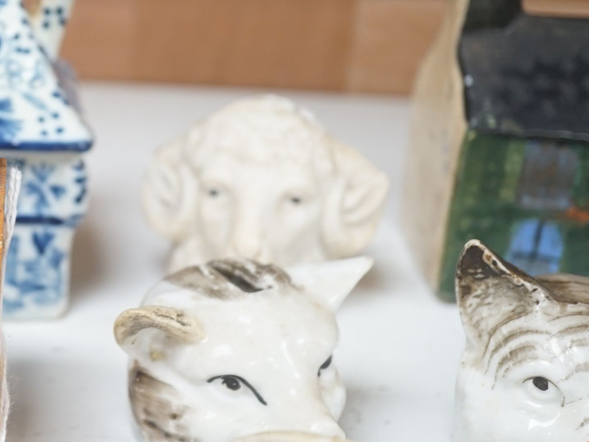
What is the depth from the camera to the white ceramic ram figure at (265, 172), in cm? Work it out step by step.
Edge pixels: (143, 184), (389, 184)
True span across the line of sight ≈ 6.7 cm
Apparent span = 389 - 143 = 246 px
Focal length ≈ 1880 px
Distance from the camera = focal length * true span / apparent span = 1880 * 6.7 / 246 = 51.2 cm
